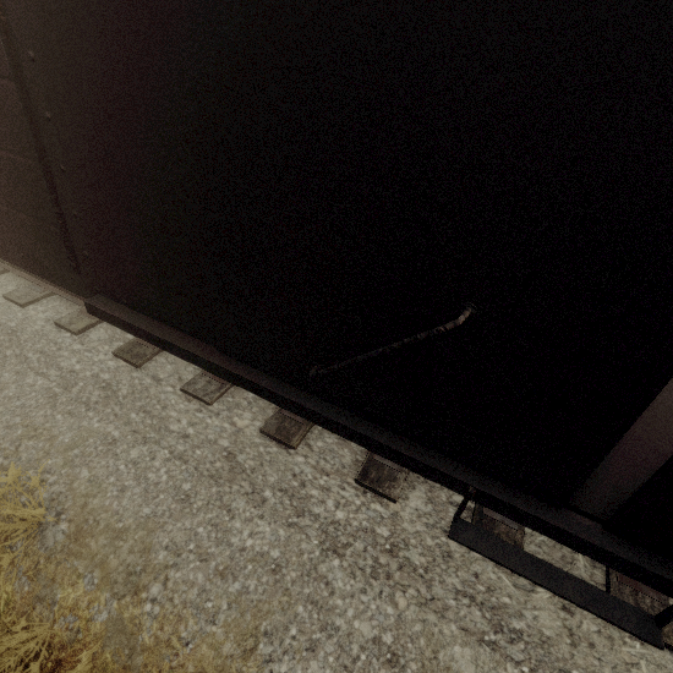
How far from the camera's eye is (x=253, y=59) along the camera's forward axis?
5.58ft

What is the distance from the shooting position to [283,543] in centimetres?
327

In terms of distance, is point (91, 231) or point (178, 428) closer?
point (91, 231)

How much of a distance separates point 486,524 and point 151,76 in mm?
3979

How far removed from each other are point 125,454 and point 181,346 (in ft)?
5.11

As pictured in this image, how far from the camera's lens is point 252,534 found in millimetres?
3300

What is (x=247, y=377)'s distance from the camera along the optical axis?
9.03 feet

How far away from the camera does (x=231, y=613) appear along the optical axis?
2.87 meters

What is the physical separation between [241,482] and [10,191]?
316cm

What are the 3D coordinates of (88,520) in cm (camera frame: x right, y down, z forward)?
(-205, 152, 324)

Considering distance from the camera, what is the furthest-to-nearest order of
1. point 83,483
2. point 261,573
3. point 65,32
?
point 83,483 → point 261,573 → point 65,32

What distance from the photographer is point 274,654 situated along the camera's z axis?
2.73 m

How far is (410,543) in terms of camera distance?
3270 millimetres

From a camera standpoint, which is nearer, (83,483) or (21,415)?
(83,483)

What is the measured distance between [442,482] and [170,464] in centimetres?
258

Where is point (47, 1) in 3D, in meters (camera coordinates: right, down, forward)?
(-1.60, -1.85, 2.05)

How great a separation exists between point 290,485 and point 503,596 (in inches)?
72.8

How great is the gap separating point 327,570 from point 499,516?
154 centimetres

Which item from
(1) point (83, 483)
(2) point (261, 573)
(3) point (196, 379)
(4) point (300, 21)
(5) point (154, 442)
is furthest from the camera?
(3) point (196, 379)

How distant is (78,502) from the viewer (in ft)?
10.9

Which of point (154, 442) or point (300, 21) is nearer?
point (300, 21)

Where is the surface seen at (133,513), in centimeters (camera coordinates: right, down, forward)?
(-171, 148, 331)

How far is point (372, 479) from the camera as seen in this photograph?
11.8ft
